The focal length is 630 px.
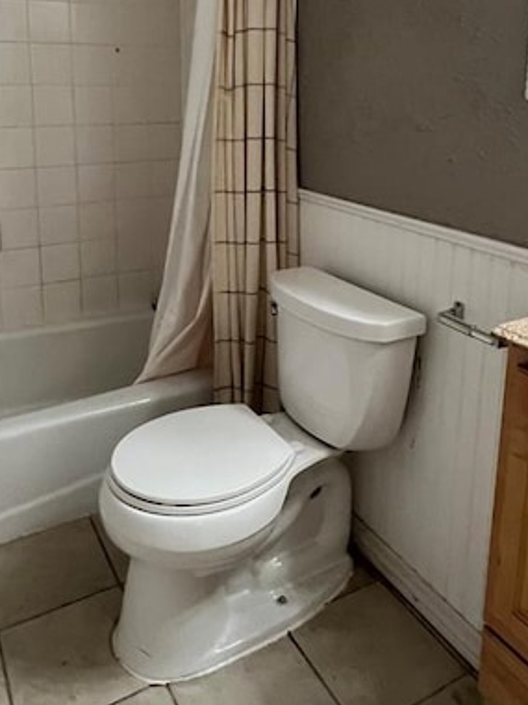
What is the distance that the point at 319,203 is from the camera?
1.68 meters

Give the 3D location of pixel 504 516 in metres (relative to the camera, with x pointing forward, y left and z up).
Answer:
(1.22, -0.42, -0.26)

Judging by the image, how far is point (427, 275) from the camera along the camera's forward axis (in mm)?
1416

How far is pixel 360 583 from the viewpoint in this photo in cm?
178

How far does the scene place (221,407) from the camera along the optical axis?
164cm

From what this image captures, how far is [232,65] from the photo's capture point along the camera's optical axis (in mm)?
1594

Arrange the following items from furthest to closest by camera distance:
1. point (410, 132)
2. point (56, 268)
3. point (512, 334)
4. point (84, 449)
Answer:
point (56, 268) → point (84, 449) → point (410, 132) → point (512, 334)

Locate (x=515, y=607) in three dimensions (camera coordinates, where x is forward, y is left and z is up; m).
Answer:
(1.26, -0.43, -0.41)

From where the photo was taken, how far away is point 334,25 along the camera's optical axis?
1455 mm

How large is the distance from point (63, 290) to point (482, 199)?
1.62 metres

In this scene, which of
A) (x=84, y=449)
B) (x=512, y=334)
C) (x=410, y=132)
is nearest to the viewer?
(x=512, y=334)

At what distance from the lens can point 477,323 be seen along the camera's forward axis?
1335 mm

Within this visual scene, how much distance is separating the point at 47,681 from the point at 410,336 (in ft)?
3.44

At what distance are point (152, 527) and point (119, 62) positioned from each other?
63.3 inches

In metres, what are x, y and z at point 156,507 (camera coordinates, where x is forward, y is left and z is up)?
(1.34, 0.21, -0.28)

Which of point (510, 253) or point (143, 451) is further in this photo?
point (143, 451)

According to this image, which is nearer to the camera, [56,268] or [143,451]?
[143,451]

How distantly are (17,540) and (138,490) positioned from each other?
2.34 feet

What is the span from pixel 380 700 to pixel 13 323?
1.60 metres

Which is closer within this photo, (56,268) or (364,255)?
(364,255)

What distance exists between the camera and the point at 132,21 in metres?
2.06

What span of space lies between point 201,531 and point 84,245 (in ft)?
4.39

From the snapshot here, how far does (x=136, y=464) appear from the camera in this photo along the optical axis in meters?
1.41
